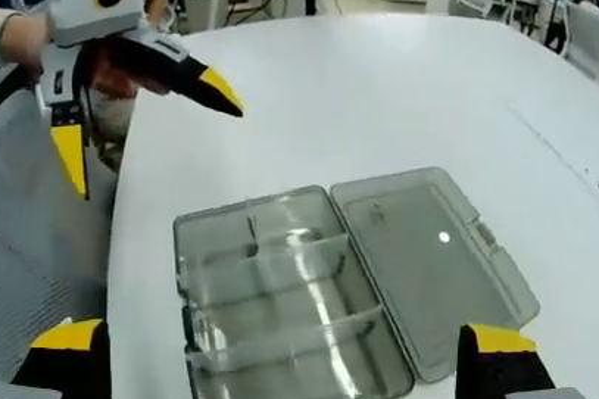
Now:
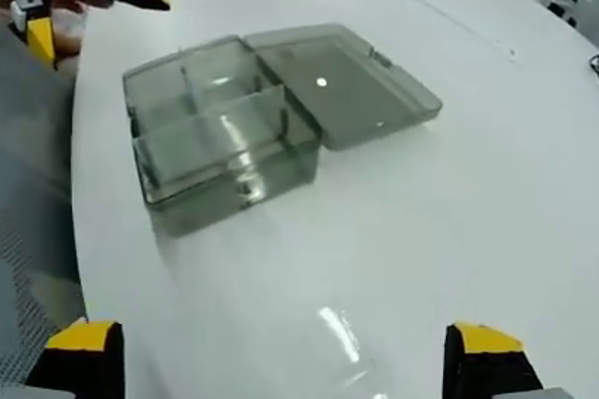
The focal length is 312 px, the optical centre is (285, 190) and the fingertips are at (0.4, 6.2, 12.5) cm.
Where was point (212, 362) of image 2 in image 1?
out of view
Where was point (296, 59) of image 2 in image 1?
[387, 221]
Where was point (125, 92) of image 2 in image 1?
[176, 240]
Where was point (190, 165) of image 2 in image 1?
[250, 358]
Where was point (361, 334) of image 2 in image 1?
out of view
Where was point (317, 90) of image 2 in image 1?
[408, 275]
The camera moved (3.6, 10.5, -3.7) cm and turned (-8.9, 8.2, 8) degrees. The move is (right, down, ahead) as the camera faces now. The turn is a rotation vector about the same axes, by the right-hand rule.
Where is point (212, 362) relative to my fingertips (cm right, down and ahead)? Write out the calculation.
Match in image 1: out of view, so can't triangulate
Depth ≈ 15.6 cm
Right of the camera ≈ -4.1 cm
Down from the camera ≈ 9.9 cm
From the fingertips = (right, down, depth) - fingertips = (-4.1, 9.9, 15.6) - (0.4, 6.2, 12.5) = (-4.5, 3.7, 3.1) cm
Between the fingers? no
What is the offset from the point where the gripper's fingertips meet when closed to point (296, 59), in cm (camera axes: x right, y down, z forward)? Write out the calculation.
Match in image 1: (387, 221)
Lens distortion: too large to triangulate
Depth ≈ 27.2 cm
Right of the camera ≈ 1.1 cm
Down from the camera ≈ -12.1 cm
From the fingertips = (right, down, depth) - fingertips = (1.1, -12.1, 27.2) - (0.4, 6.2, 12.5) = (0.7, -18.3, 14.7) cm
Between the fingers? no
